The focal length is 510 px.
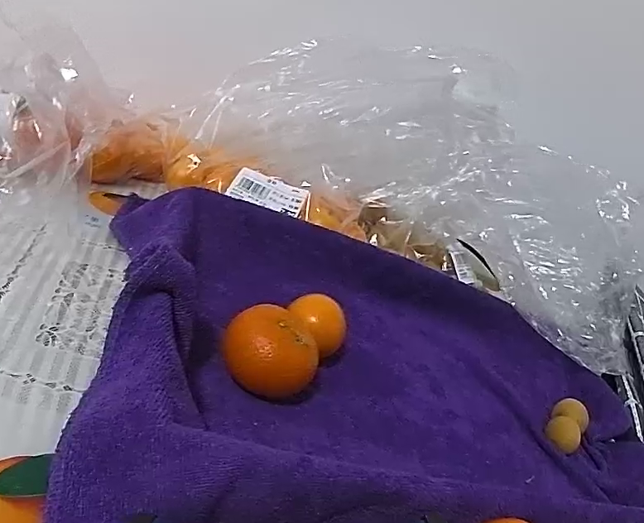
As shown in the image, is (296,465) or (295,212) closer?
(296,465)

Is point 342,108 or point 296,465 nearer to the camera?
point 296,465

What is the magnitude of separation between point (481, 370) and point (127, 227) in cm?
24.5

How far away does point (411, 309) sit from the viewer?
362mm

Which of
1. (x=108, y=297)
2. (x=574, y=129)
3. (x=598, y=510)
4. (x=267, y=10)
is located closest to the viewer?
(x=598, y=510)

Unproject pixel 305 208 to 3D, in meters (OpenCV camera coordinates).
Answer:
(-0.013, -0.041, 0.390)

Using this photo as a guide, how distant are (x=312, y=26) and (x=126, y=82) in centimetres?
17.7

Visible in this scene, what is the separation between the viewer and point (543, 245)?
1.419 feet

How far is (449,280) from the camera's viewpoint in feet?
1.222

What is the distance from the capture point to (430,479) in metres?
0.161

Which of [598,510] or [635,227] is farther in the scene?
[635,227]

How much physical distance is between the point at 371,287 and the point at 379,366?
0.083 m

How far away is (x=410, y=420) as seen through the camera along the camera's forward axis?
0.805ft

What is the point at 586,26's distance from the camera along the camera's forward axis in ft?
1.594

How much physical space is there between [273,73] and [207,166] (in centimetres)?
10.1

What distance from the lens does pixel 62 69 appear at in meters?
0.296

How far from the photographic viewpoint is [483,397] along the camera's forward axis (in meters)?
0.304

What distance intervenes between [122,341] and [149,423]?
0.168ft

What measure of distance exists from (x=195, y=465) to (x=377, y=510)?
6.6 cm

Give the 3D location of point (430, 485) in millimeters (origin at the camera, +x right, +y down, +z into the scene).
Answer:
(38, 75, 159)

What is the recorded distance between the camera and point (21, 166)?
25.4 centimetres

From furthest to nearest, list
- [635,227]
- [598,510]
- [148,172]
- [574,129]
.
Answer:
[574,129] > [148,172] > [635,227] > [598,510]

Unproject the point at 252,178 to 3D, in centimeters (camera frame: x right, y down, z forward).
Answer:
(-5.3, -6.7, 39.5)
